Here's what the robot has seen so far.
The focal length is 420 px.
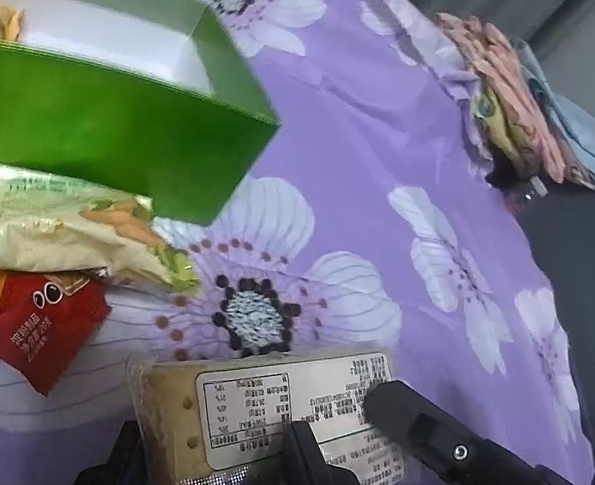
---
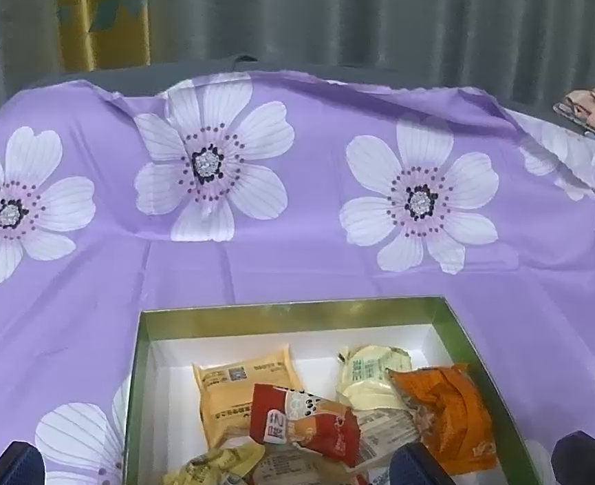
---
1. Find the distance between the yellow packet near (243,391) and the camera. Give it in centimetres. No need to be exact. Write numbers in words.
Thirty-one centimetres.
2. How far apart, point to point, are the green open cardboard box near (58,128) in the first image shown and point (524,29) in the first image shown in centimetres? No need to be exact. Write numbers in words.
One hundred fifty-one centimetres.
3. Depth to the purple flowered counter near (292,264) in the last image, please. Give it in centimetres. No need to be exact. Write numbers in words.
Fifty-one centimetres.
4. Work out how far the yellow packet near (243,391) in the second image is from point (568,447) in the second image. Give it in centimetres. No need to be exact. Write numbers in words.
Twenty-five centimetres.
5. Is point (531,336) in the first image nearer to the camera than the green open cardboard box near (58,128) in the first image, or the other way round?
The green open cardboard box near (58,128) in the first image.
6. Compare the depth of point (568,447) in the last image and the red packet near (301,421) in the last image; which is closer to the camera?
Point (568,447) in the last image.
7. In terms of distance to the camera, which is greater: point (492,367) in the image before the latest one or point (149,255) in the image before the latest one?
Point (492,367) in the image before the latest one.
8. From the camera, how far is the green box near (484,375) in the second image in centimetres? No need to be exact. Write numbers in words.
Thirty centimetres.
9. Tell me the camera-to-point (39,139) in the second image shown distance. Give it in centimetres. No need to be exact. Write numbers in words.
Fifty centimetres.
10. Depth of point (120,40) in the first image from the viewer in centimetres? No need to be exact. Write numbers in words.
Thirty centimetres.
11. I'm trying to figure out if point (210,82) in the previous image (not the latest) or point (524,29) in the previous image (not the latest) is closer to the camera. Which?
Point (210,82) in the previous image (not the latest).
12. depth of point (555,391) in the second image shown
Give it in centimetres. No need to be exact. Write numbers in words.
Thirty-seven centimetres.
